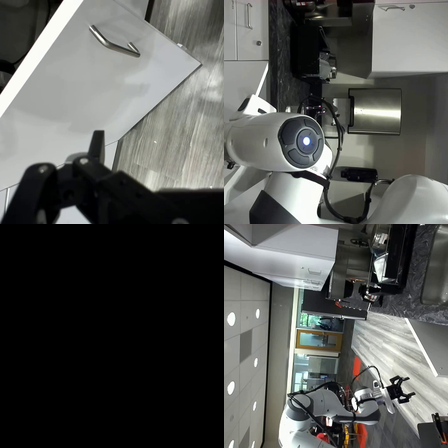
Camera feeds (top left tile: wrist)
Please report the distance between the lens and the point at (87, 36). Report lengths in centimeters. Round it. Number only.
26

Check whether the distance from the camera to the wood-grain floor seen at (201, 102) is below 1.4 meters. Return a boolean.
True

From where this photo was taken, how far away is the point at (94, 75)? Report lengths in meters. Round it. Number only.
0.35

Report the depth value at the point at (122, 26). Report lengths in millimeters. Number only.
292

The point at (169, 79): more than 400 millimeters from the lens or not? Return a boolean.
True

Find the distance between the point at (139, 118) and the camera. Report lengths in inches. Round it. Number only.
37

